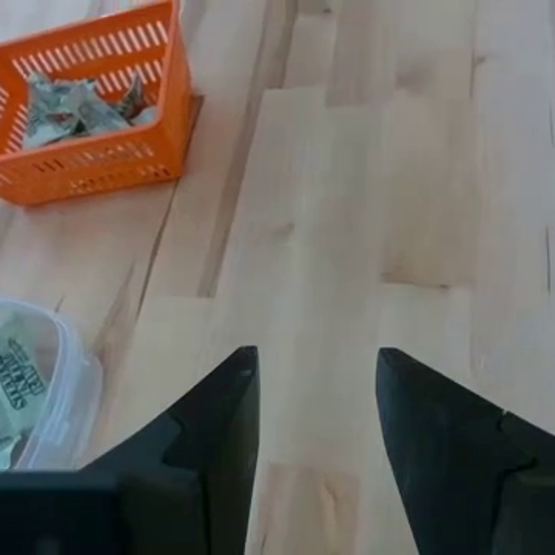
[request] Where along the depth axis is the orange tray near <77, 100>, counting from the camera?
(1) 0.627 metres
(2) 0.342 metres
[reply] 2
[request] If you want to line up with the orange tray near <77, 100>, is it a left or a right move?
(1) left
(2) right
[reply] 1
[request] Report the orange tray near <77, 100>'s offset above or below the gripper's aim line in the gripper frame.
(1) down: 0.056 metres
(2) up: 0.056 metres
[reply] 2
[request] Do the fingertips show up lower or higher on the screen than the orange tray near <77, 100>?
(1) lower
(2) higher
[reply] 1
